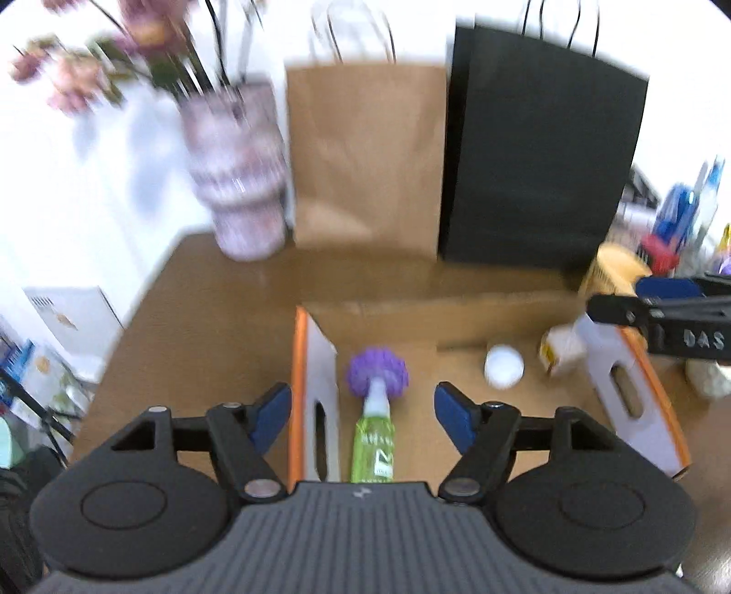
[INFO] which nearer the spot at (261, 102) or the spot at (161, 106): spot at (261, 102)
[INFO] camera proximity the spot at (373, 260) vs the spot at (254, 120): spot at (254, 120)
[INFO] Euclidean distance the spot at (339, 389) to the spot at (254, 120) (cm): 31.2
